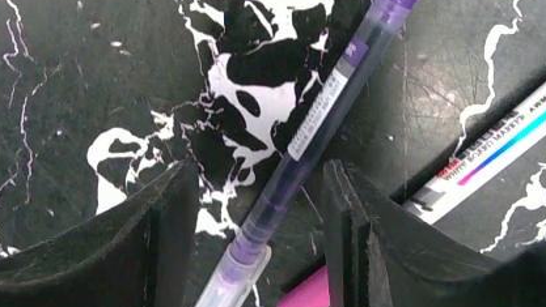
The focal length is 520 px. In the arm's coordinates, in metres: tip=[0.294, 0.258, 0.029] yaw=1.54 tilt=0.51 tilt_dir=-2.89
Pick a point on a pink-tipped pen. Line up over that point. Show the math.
Pink-tipped pen: at (536, 120)
Going straight down, the gripper lands at: (267, 149)
Gap right in the image ≈ 0.074 m
Gap up in the image ≈ 0.018 m
Image right, in the arm's axes = (cos(yaw), sin(yaw)) = (cos(1.54), sin(1.54)) = (0.031, 1.000)
Image up, in the arm's axes = (-sin(yaw), cos(yaw)) = (-1.000, 0.031)
Move = gap right × image right + gap up × image up = 0.074 × (0.031, 1.000) + 0.018 × (-1.000, 0.031) = (-0.016, 0.075) m
Target = tip + move = (0.294, 0.258) + (-0.016, 0.075) = (0.278, 0.333) m
Distance to move = √((-0.016)² + 0.075²) = 0.077 m
Lined up to begin with (within 0.02 m)? 0.077 ≥ 0.02, so no
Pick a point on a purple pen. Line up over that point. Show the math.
Purple pen: at (313, 140)
Going straight down, the gripper lands at: (267, 149)
Gap right in the image ≈ 0.015 m
Gap up in the image ≈ 0.008 m
Image right, in the arm's axes = (cos(yaw), sin(yaw)) = (cos(1.54), sin(1.54)) = (0.031, 1.000)
Image up, in the arm's axes = (-sin(yaw), cos(yaw)) = (-1.000, 0.031)
Move = gap right × image right + gap up × image up = 0.015 × (0.031, 1.000) + 0.008 × (-1.000, 0.031) = (-0.008, 0.015) m
Target = tip + move = (0.294, 0.258) + (-0.008, 0.015) = (0.286, 0.273) m
Distance to move = √((-0.008)² + 0.015²) = 0.017 m
Lined up to begin with (within 0.02 m)? 0.017 < 0.02, so yes
